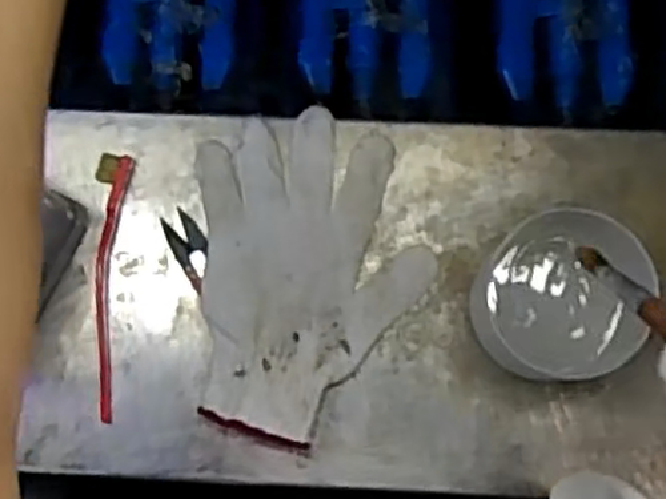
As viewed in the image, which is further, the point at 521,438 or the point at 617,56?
the point at 617,56

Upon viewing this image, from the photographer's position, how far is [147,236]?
1.958ft

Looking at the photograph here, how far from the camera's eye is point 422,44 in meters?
0.649

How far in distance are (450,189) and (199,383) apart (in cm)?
20.4

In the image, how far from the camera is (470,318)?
1.916 ft

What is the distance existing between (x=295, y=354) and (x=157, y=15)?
0.263m

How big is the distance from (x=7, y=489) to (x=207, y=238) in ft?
1.024

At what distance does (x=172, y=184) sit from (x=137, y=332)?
98mm

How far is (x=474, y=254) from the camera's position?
592 mm

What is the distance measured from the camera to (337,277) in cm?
58.4

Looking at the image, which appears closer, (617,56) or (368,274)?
(368,274)

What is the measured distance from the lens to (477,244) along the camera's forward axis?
0.593 metres

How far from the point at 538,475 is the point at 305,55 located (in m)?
0.321

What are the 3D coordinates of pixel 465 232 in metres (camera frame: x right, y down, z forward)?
(0.085, -0.011, 0.595)

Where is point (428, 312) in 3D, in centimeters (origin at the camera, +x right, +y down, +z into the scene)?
(6.0, 4.0, 58.7)

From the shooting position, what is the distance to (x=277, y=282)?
0.576 meters

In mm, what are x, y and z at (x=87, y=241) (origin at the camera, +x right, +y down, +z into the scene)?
(-158, -5, 594)

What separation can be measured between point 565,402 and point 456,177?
0.515 feet

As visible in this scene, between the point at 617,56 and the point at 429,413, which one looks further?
the point at 617,56

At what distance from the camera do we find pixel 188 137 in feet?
1.987

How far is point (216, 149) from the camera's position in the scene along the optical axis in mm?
597
